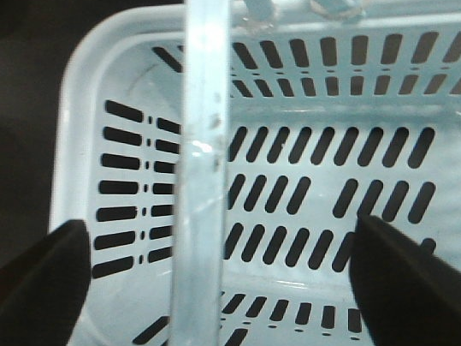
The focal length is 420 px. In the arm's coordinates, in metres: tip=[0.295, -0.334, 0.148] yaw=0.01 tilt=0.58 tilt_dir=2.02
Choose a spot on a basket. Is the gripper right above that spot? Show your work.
Basket: at (313, 120)
Spot straight below the gripper: (223, 246)
Error right in the picture ≈ 0.019 m
Error up in the picture ≈ 0.080 m
Picture right, in the arm's axes = (cos(yaw), sin(yaw)) = (cos(0.01), sin(0.01)) = (1.000, 0.010)
Picture up, in the arm's axes = (-sin(yaw), cos(yaw)) = (-0.010, 1.000)
Move = error right × picture right + error up × picture up = 0.019 × (1.000, 0.010) + 0.080 × (-0.010, 1.000) = (0.018, 0.080) m
Target = tip + move = (0.295, -0.334) + (0.018, 0.080) = (0.313, -0.254) m
Distance to move = √(0.018² + 0.080²) = 0.082 m
Lined up (within 0.02 m)? 0.082 ≥ 0.02, so no
